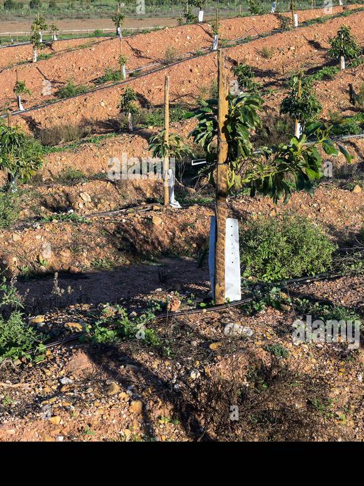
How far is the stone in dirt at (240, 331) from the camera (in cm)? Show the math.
Edge pixels: (223, 329), (253, 330)
True span ≈ 31.9 cm
Apparent span = √((253 - 223)² + (330 - 329)²) = 30 px
Focal length ≈ 740 px
Distance from the camera = focal length × true span / apparent span = 740 × 31.9 / 30 = 786.9 cm
